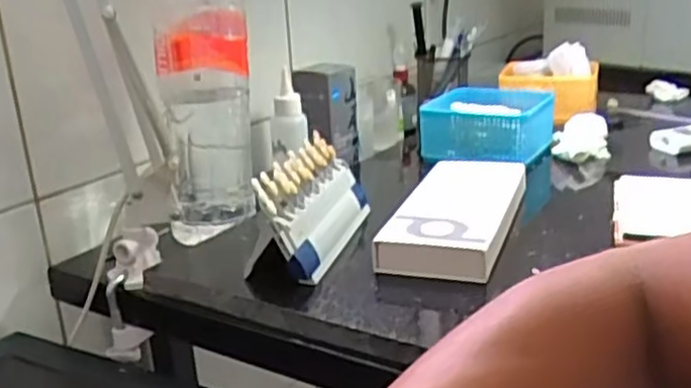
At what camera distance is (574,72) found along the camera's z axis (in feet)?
3.146

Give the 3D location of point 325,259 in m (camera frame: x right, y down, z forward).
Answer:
(-0.016, 0.052, 0.572)

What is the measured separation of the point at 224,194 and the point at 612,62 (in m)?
0.789

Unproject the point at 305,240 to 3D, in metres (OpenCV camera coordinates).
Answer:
(-0.031, 0.037, 0.561)

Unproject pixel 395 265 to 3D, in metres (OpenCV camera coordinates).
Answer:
(0.039, 0.056, 0.563)

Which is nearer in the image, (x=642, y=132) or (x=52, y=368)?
(x=52, y=368)

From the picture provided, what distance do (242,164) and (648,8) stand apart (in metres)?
0.817

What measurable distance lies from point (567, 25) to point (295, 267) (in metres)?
1.023

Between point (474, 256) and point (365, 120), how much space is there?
406mm

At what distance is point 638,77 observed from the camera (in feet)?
4.152

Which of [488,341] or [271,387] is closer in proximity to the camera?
[488,341]

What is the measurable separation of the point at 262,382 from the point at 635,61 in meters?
0.951

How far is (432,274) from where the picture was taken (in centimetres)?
55.5

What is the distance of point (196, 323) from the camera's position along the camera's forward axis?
1.859 feet

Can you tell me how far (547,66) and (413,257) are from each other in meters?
0.523

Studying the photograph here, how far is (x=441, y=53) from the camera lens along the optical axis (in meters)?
1.083

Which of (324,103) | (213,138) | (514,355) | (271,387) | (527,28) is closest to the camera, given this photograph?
(514,355)

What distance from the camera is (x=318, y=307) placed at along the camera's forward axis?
0.519 m

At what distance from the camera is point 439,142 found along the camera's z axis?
82.6 centimetres

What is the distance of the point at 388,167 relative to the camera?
3.108 feet

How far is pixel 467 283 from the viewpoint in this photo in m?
0.542

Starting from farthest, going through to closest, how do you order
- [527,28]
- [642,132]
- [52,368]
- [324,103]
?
[527,28]
[642,132]
[324,103]
[52,368]

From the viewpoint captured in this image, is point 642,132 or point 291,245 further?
point 642,132
